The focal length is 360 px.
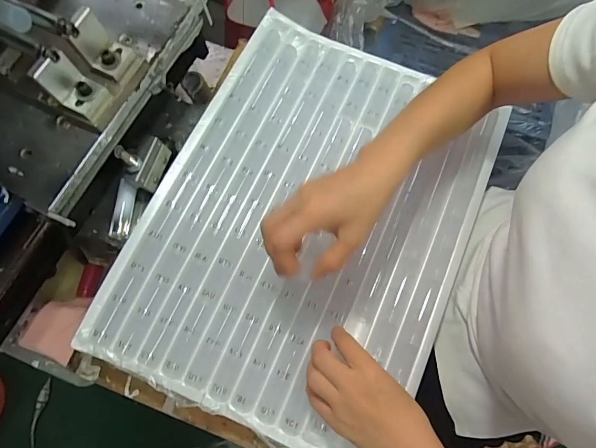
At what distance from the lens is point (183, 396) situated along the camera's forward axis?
0.362 meters

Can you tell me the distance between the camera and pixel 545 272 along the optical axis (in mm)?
205

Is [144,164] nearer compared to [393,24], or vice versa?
[144,164]

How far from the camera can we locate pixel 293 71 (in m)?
0.466

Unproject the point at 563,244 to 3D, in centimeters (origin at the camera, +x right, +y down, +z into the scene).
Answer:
(15.7, 1.2, 20.1)

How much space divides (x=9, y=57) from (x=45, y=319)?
1.019 feet

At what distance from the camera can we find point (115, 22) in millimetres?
383

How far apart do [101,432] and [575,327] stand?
1162 millimetres

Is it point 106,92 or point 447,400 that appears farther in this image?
point 447,400

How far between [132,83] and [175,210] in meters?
0.130

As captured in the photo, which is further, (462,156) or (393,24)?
(393,24)

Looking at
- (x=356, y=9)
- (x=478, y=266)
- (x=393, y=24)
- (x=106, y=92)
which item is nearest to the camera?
(x=106, y=92)

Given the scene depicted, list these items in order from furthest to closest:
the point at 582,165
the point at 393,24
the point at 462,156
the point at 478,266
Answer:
the point at 393,24, the point at 462,156, the point at 478,266, the point at 582,165

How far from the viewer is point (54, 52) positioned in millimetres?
303

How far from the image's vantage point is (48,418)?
98.2cm

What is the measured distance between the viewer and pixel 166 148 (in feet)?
1.411

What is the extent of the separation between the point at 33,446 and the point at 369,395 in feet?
3.715

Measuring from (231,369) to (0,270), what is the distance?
0.247 m

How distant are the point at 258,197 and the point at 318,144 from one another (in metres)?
0.099

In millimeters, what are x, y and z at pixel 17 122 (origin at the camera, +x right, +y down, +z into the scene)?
(-252, -90, 345)

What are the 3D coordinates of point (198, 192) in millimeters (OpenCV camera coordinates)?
(-111, -34, 414)

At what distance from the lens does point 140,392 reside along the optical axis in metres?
0.404

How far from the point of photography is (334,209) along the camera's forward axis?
0.915 feet
